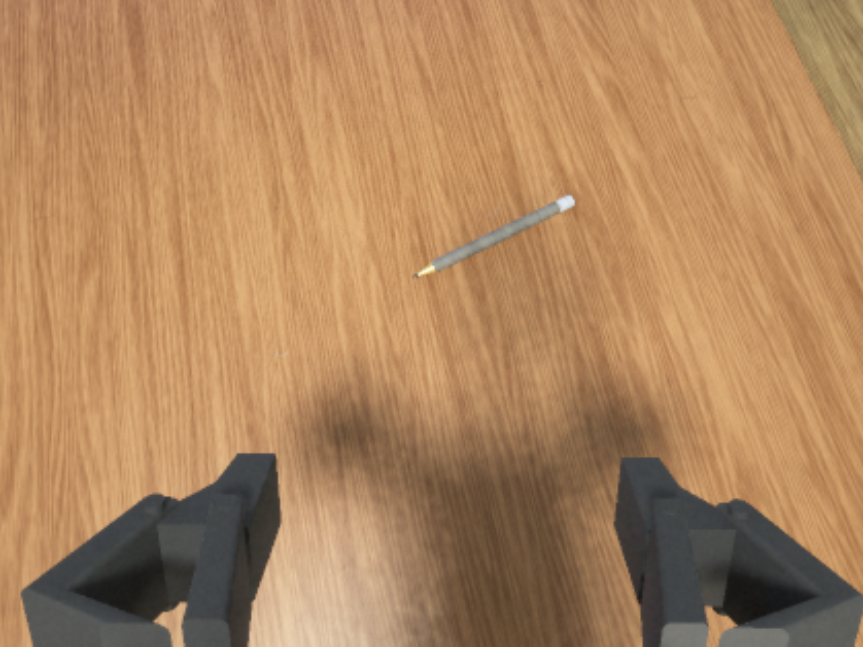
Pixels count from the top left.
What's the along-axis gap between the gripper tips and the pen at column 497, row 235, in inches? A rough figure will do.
approximately 9 inches
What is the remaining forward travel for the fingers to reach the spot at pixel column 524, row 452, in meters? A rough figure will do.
approximately 0.16 meters
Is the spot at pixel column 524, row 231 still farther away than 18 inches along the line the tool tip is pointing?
no
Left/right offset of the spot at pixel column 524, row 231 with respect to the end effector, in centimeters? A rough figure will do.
right: 4 centimeters
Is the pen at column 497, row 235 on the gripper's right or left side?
right
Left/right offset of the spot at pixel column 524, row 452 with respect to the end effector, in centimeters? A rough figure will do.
right: 4 centimeters
